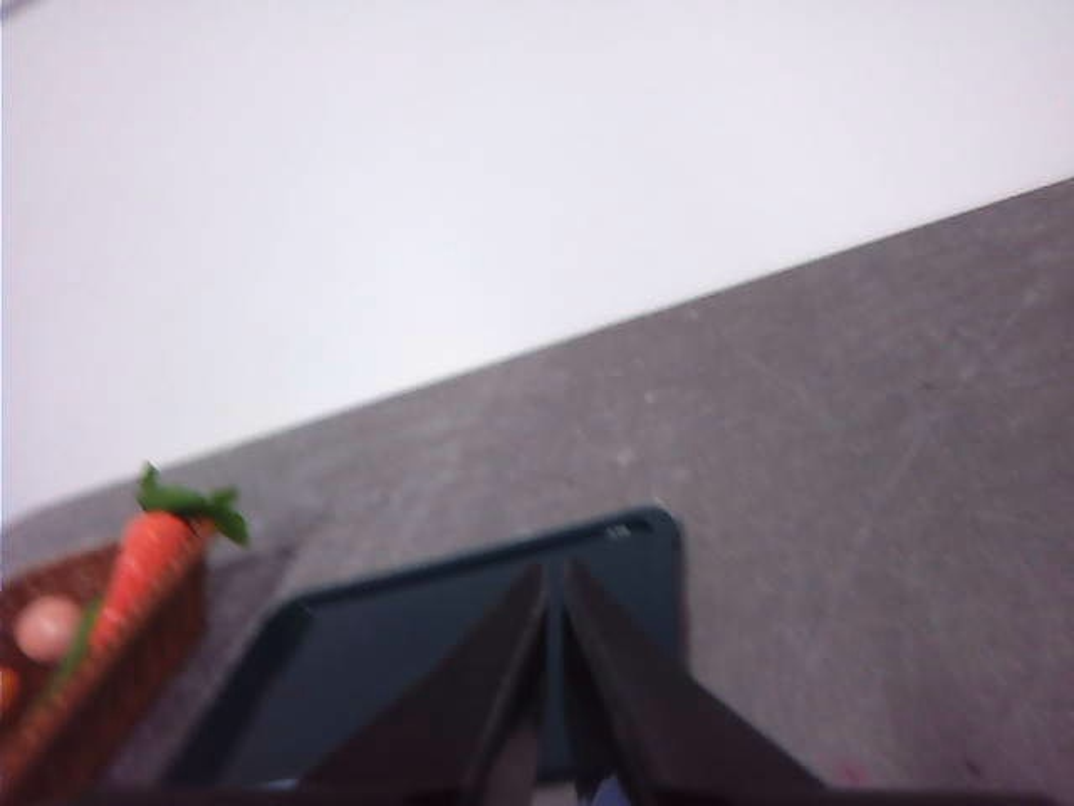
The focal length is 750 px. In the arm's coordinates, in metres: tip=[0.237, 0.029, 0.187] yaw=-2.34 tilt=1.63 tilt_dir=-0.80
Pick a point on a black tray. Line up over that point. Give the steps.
Black tray: at (341, 650)
Spot straight below the gripper: below the picture
Gap right in the picture: about -0.185 m
Gap up in the picture: about 0.256 m
Picture right, in the arm's axes = (cos(yaw), sin(yaw)) = (cos(-2.34), sin(-2.34)) = (-0.696, -0.718)
Picture up, in the arm's axes = (-sin(yaw), cos(yaw)) = (0.718, -0.696)
Move = gap right * picture right + gap up * picture up = -0.185 * (-0.696, -0.718) + 0.256 * (0.718, -0.696) = (0.313, -0.045) m
New position = tip + move = (0.237, 0.029) + (0.313, -0.045) = (0.550, -0.016) m
Distance to move = sqrt(0.313^2 + (-0.045)^2) = 0.316 m
Lined up before the move (within 0.02 m)? 0.316 >= 0.02, so no
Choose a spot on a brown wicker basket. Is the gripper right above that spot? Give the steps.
Brown wicker basket: at (61, 737)
Spot straight below the gripper: below the picture
Gap right in the picture: about -0.304 m
Gap up in the picture: about 0.199 m
Picture right, in the arm's axes = (cos(yaw), sin(yaw)) = (cos(-2.34), sin(-2.34)) = (-0.696, -0.718)
Picture up, in the arm's axes = (-sin(yaw), cos(yaw)) = (0.718, -0.696)
Move = gap right * picture right + gap up * picture up = -0.304 * (-0.696, -0.718) + 0.199 * (0.718, -0.696) = (0.354, 0.080) m
New position = tip + move = (0.237, 0.029) + (0.354, 0.080) = (0.591, 0.109) m
Distance to move = sqrt(0.354^2 + 0.080^2) = 0.363 m
Lined up (within 0.02 m)? 0.363 >= 0.02, so no
